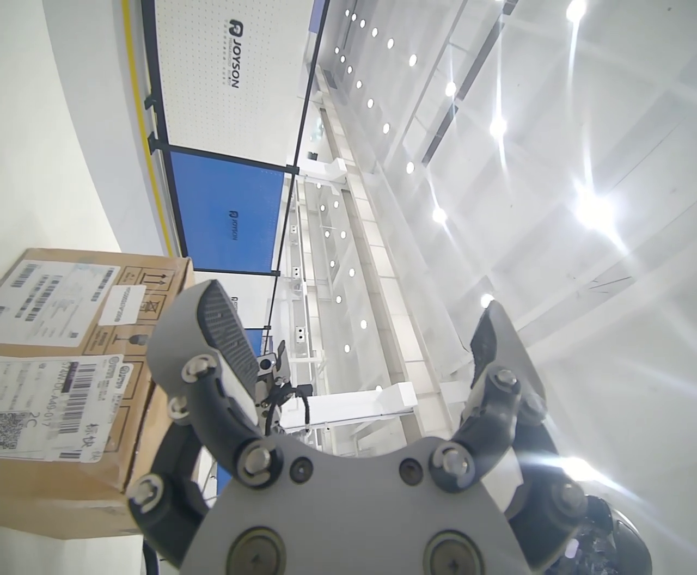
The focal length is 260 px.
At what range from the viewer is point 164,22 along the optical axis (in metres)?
1.43

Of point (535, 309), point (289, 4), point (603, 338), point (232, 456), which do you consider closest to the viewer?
point (232, 456)

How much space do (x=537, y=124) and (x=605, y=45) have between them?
1.33 m

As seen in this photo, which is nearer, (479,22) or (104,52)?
(104,52)

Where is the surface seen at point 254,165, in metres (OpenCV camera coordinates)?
(-0.899, -1.081, 2.262)

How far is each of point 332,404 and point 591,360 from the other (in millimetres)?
4602

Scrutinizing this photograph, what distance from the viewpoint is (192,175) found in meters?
2.23

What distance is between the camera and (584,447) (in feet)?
11.53

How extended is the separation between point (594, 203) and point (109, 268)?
5.00 metres

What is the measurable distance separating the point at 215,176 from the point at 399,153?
5.72 metres

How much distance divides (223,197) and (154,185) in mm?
551

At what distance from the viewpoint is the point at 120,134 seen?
154.2 centimetres

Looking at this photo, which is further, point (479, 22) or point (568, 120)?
point (479, 22)

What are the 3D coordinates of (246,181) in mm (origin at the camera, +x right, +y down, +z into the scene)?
(-1008, -982, 2364)

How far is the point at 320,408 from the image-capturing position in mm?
5494

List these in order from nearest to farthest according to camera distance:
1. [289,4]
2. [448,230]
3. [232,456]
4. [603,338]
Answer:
1. [232,456]
2. [289,4]
3. [603,338]
4. [448,230]

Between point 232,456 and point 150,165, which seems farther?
point 150,165

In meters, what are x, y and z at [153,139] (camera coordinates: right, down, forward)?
(-1.596, -1.165, 1.951)

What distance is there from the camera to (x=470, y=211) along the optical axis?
5217 mm

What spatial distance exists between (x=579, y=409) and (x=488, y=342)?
5078mm

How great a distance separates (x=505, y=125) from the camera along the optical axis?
4.49m

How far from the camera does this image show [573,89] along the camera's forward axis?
137.93 inches

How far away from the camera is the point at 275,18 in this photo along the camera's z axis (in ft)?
5.03
